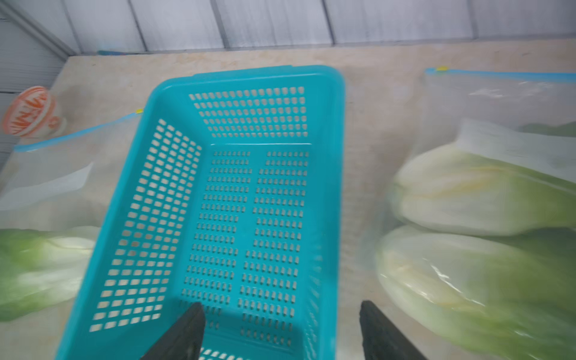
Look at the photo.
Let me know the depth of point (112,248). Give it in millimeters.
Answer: The depth is 221 mm.
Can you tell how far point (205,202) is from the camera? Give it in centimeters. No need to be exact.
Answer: Estimated at 32 cm.
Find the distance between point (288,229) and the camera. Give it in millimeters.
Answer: Depth: 276 mm.
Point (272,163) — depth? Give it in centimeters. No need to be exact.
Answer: Approximately 31 cm.
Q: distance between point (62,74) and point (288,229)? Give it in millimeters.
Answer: Best guess: 742 mm.
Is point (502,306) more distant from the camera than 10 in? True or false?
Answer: false
